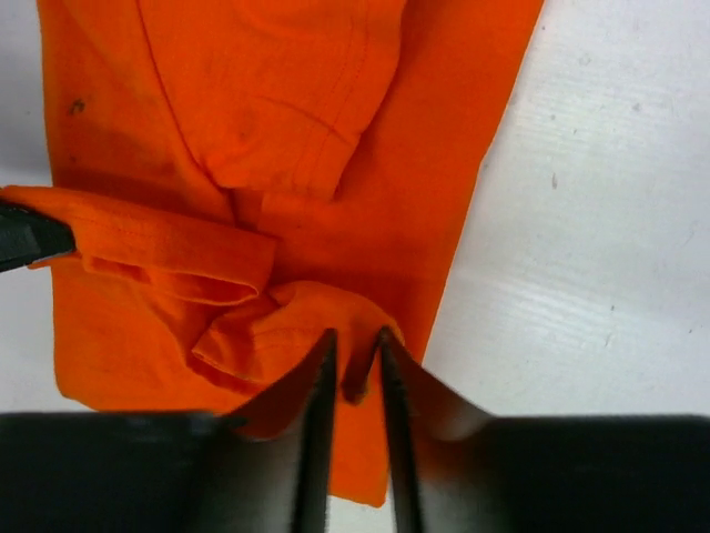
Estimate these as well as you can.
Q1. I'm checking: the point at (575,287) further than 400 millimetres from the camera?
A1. No

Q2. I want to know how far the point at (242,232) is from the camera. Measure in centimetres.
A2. 20.0 centimetres

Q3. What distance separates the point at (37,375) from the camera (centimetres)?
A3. 29.3 centimetres

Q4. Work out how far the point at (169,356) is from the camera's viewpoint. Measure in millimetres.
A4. 242 millimetres

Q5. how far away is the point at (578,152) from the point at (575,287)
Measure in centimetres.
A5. 6.0 centimetres

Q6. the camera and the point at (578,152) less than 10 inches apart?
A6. Yes

